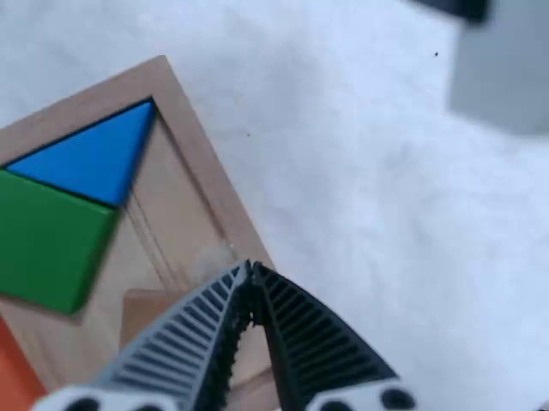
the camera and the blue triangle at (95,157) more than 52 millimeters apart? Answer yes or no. Yes.
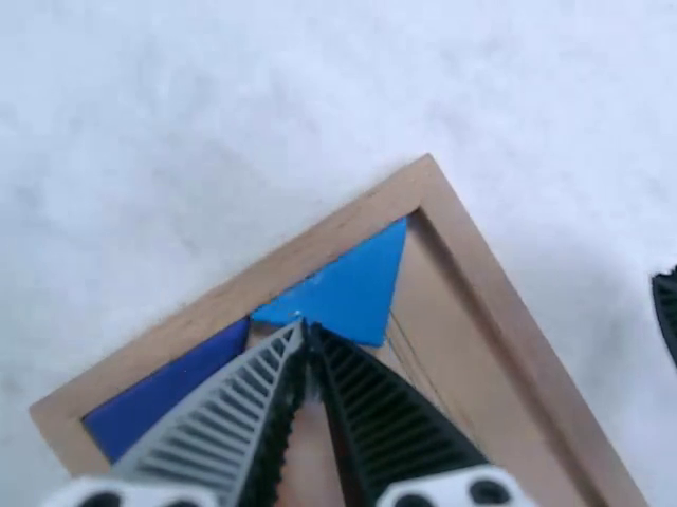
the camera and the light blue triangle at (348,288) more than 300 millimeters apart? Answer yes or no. No.
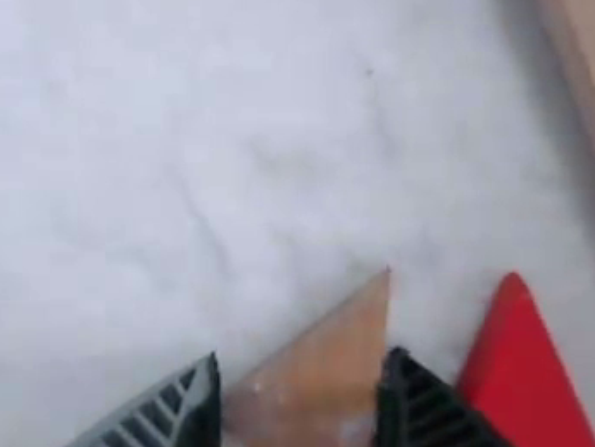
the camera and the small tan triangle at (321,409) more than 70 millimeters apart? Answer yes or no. Yes.
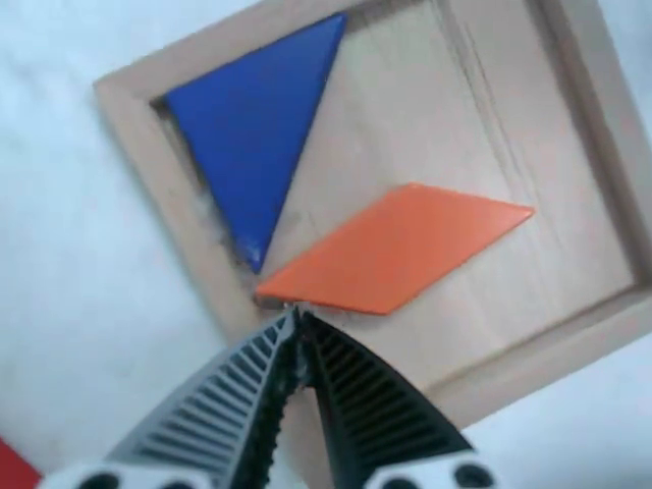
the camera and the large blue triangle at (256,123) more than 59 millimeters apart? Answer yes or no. Yes.
